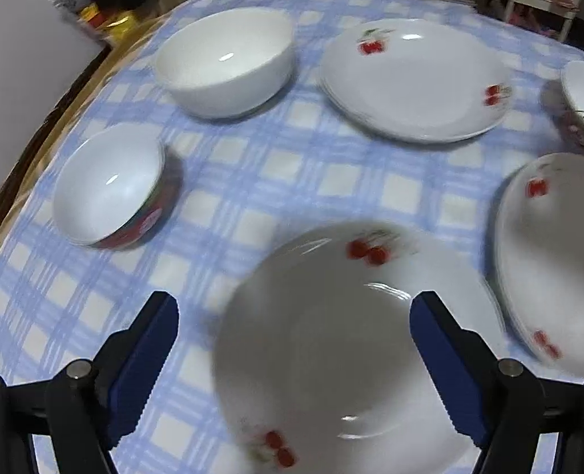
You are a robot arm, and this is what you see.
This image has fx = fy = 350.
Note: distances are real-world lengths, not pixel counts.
How far is the spot at [256, 348] away from the spot at [397, 92]? Reply in plain English.
It's about 25.6 cm.

Depth of the spot at [331, 227] from the viewer? Reply in plain English.
22.7 cm from the camera.

Are the camera and the spot at [75, 163] less than 45 cm apart?
Yes

Which is closest to the camera between the spot at [148, 37] and the spot at [397, 92]? Reply in plain English.
Looks like the spot at [397, 92].

Is the camera closer to the spot at [256, 348] than to the spot at [127, 42]?
Yes

Can you tell how far the spot at [444, 17] is from the camera? Reply in plain English.
It's about 35.2 cm away.

